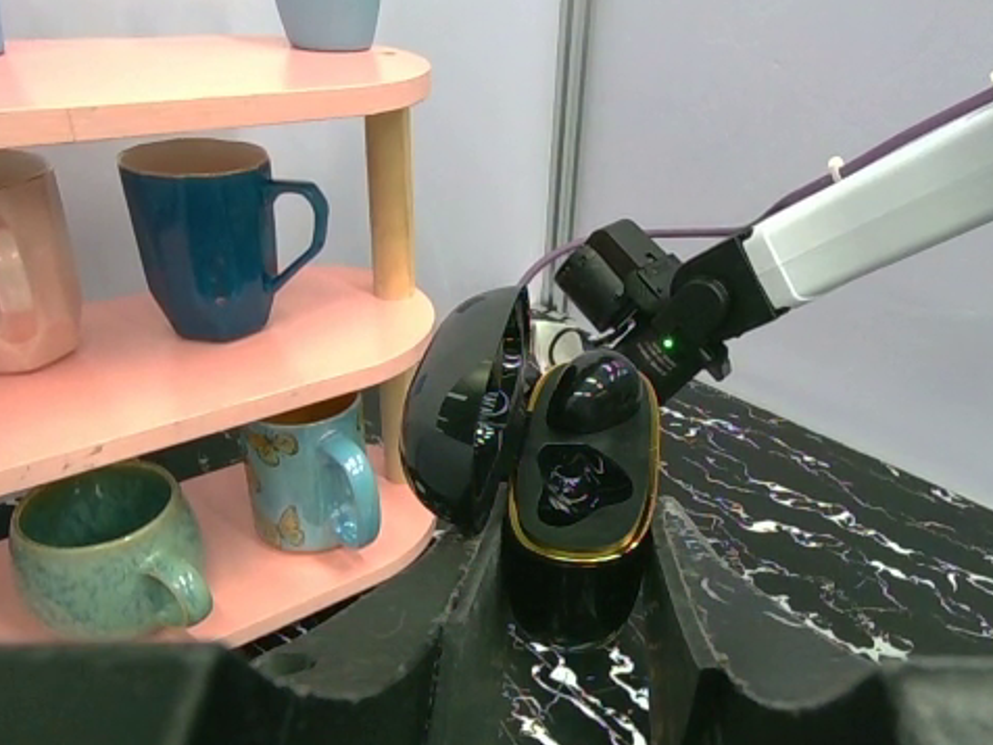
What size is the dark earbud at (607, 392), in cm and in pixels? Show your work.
Real size ≈ 1.5 cm
Opposite edges: (553, 392), (641, 392)
Size in the image = 641 - 553 = 88 px
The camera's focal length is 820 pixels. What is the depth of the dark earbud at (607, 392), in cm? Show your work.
Depth = focal length · real size / size in the image = 820 · 1.5 / 88 = 14.0 cm
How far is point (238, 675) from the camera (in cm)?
3.3
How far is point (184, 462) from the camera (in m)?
0.719
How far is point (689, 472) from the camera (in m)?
0.775
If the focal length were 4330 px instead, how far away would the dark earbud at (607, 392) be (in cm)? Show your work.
Depth = focal length · real size / size in the image = 4330 · 1.5 / 88 = 73.8 cm
